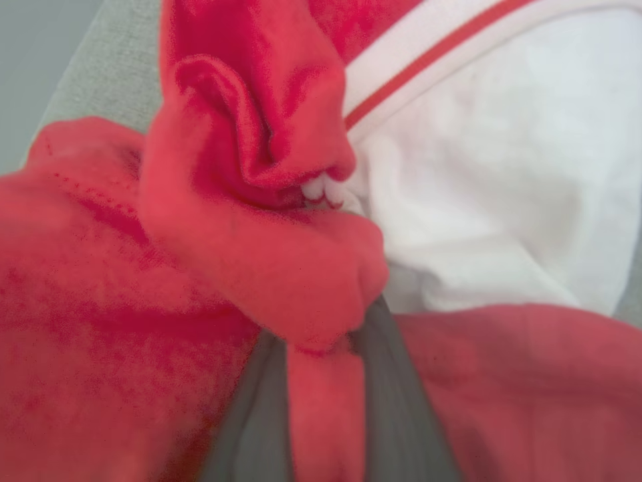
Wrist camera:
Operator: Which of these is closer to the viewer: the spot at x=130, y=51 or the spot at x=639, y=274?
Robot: the spot at x=639, y=274
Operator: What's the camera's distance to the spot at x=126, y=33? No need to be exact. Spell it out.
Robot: one hundred forty-three millimetres
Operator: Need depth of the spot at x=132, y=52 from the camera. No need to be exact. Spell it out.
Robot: one hundred forty-one millimetres
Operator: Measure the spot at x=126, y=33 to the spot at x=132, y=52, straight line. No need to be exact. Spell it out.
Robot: eleven millimetres
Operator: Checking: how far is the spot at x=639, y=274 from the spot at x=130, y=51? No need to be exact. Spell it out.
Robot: two hundred fifteen millimetres
